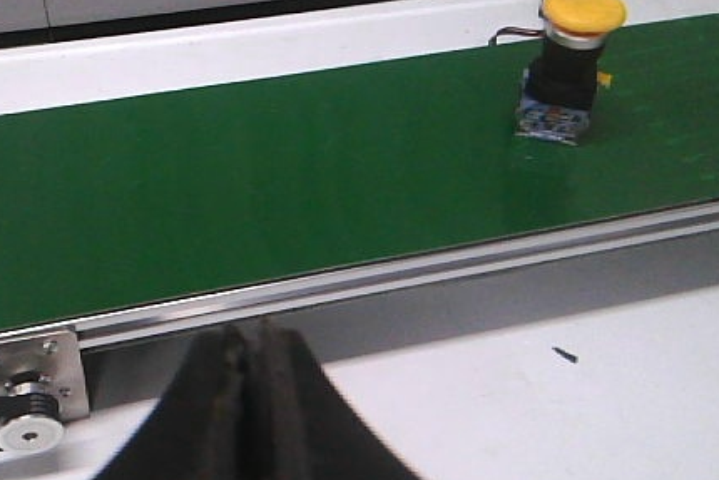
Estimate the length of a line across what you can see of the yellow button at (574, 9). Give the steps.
Physical size: about 3.8 cm
Endpoints: (544, 9), (626, 9)
Size in pixels = 626 - 544 = 82 px
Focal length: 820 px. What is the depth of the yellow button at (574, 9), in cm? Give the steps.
Distance from the camera = focal length * physical size / size in pixels = 820 * 3.8 / 82 = 38.0 cm
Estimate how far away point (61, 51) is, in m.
0.614
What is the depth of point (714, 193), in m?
0.400
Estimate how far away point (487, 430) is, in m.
0.387
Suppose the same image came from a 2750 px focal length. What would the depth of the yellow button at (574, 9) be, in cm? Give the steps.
Distance from the camera = focal length * physical size / size in pixels = 2750 * 3.8 / 82 = 127.4 cm
